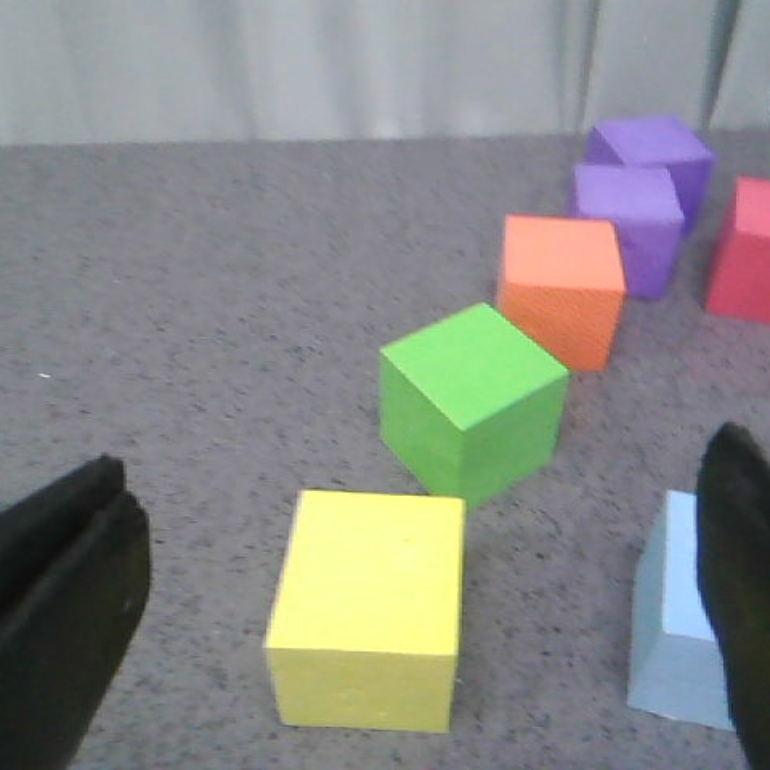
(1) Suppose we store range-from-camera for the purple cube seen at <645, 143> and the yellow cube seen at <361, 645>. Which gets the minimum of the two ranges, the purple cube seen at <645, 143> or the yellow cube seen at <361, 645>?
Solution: The yellow cube.
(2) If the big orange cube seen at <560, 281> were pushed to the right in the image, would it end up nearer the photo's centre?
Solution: No.
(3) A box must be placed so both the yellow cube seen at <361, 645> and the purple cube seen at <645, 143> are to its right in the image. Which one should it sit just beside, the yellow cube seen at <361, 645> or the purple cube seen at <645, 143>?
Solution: The yellow cube.
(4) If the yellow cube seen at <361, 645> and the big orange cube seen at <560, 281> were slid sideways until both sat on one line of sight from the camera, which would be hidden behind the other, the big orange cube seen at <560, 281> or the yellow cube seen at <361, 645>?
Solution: The big orange cube.
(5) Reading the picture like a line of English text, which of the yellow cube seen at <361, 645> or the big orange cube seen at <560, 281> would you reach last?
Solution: The big orange cube.
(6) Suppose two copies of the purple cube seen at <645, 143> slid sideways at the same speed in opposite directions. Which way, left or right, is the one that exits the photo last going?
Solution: Left.
